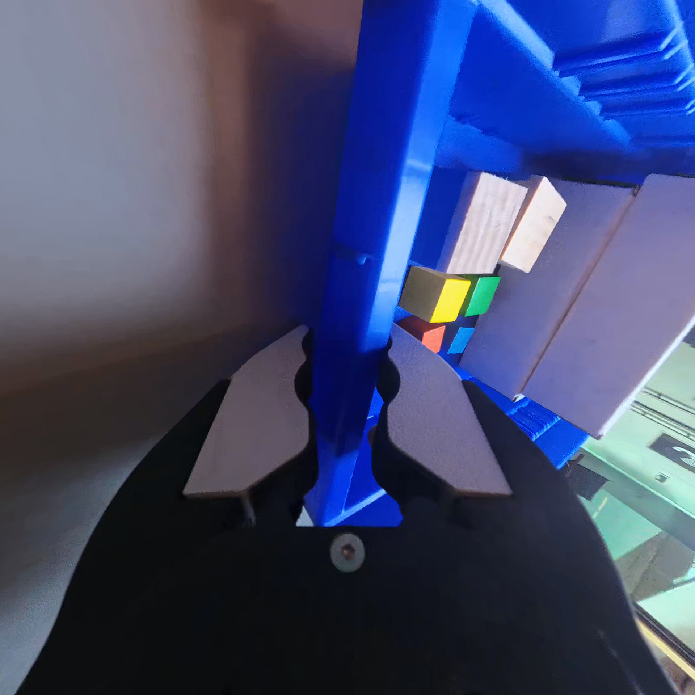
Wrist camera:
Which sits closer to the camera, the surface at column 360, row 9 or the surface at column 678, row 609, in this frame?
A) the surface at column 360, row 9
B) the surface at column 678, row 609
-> A
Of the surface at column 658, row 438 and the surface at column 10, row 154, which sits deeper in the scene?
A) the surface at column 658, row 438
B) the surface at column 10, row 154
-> A
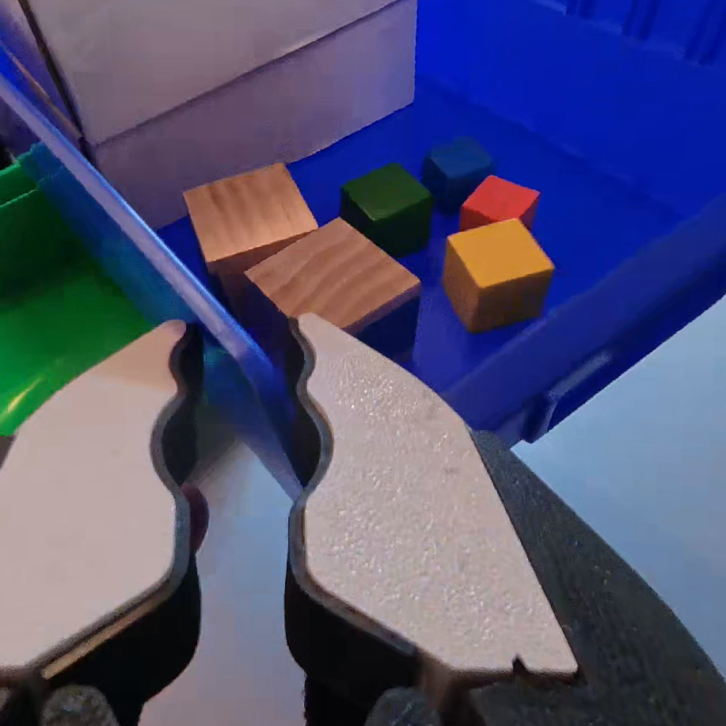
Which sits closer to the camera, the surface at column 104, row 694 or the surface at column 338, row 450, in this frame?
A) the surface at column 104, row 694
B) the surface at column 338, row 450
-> A
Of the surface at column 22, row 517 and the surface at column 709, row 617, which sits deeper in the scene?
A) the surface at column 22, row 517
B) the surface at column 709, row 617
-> B
